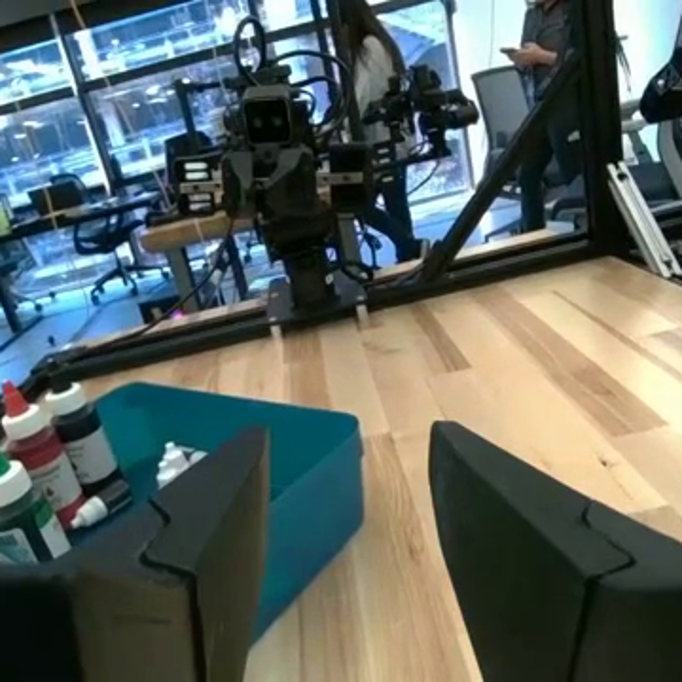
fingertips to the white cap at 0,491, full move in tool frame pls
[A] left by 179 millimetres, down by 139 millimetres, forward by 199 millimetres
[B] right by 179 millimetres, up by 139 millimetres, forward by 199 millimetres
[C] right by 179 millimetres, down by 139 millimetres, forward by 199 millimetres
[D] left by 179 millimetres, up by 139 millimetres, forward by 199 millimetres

[A]

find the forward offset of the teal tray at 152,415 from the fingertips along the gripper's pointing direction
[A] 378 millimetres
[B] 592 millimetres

[A]

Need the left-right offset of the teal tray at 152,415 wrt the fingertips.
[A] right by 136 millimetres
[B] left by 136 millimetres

[B]

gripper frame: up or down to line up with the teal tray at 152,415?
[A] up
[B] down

[B]

